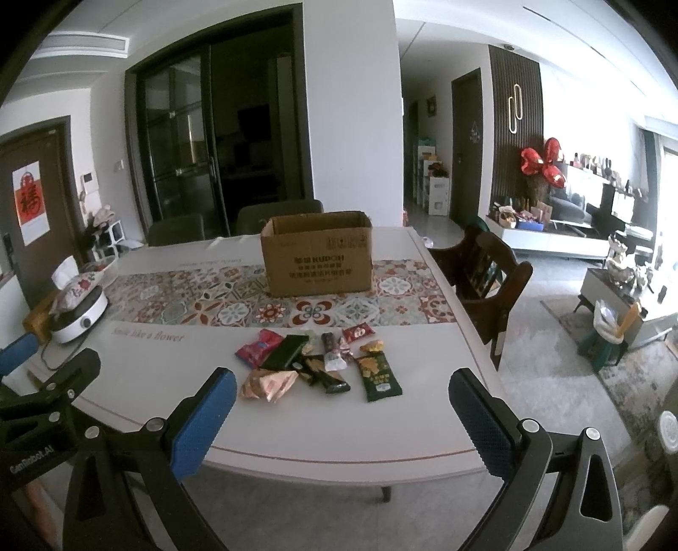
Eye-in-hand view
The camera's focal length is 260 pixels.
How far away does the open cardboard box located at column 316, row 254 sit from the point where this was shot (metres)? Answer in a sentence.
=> From the lens, the open cardboard box located at column 316, row 254 is about 0.524 m away.
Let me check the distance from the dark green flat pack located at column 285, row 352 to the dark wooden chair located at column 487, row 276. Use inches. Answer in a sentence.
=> A straight line from the dark green flat pack located at column 285, row 352 to the dark wooden chair located at column 487, row 276 would be 25.0 in long.
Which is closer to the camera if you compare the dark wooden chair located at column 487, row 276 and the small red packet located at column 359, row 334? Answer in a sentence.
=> In the depth comparison of the dark wooden chair located at column 487, row 276 and the small red packet located at column 359, row 334, the closer one is the small red packet.
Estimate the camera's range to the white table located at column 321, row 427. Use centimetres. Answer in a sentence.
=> From the lens, the white table located at column 321, row 427 is about 30.8 cm away.
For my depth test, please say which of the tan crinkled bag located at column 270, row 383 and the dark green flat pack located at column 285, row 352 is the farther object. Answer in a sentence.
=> Of the pair the tan crinkled bag located at column 270, row 383 and the dark green flat pack located at column 285, row 352, the one farther out is the dark green flat pack.
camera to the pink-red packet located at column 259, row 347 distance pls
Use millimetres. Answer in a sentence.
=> From where the picture was taken, the pink-red packet located at column 259, row 347 is about 416 mm away.
